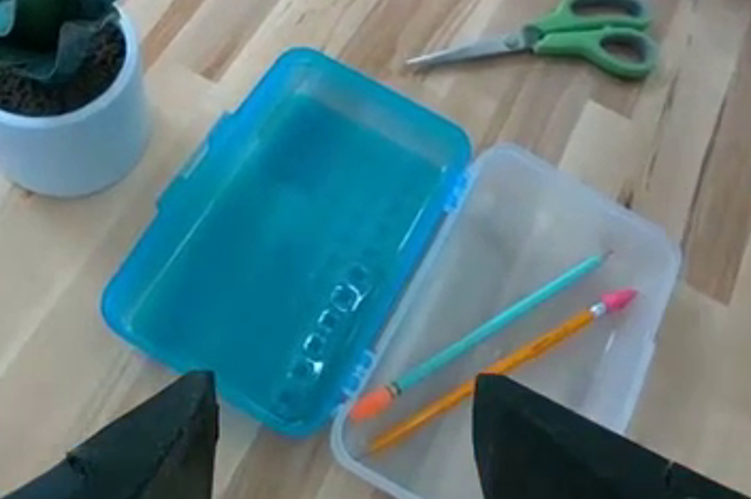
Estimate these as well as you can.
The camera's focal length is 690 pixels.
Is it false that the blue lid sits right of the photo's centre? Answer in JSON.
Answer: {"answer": "yes"}
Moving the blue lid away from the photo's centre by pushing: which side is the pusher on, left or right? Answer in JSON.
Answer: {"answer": "right"}
